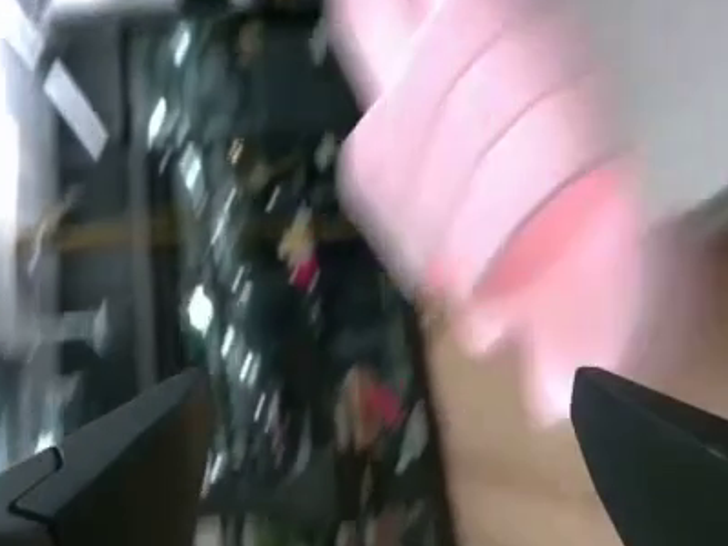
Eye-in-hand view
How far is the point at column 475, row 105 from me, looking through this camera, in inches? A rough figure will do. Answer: 7 in
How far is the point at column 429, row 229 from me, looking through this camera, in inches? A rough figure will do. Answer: 9 in
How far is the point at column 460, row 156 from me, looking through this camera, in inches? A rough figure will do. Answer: 8 in
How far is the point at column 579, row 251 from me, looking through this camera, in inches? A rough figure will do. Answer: 7 in
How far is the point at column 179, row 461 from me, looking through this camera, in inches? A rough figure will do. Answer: 3 in
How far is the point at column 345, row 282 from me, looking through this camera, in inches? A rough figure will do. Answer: 30 in
